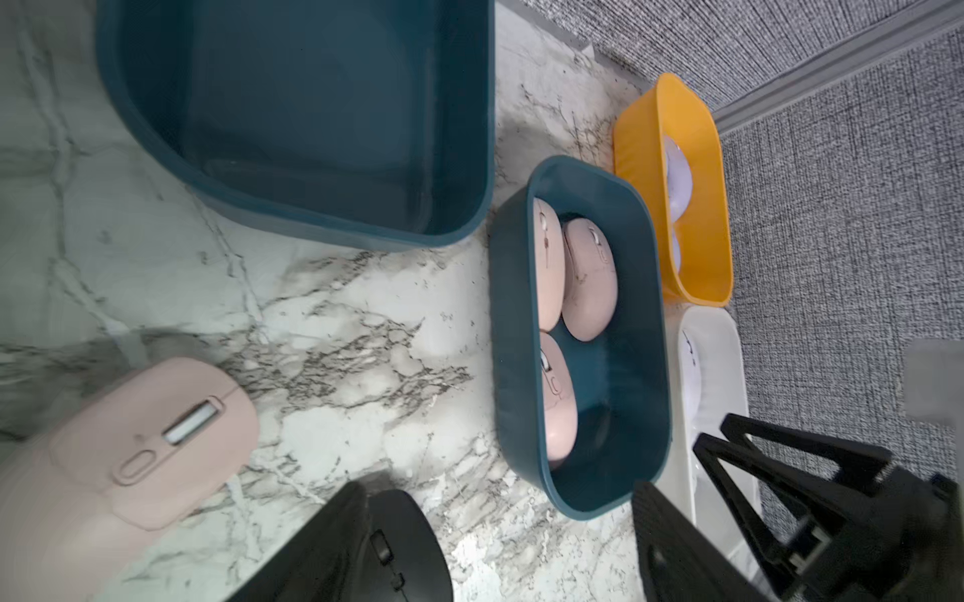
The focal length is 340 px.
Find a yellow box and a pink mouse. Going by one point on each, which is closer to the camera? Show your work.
Yellow box: pixel (711, 254), depth ≈ 42.5 cm
Pink mouse: pixel (98, 485), depth ≈ 11.9 cm
Depths: 11.9 < 42.5
Answer: pink mouse
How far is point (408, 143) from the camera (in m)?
0.24
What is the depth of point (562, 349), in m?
0.31
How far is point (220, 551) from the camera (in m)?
0.16
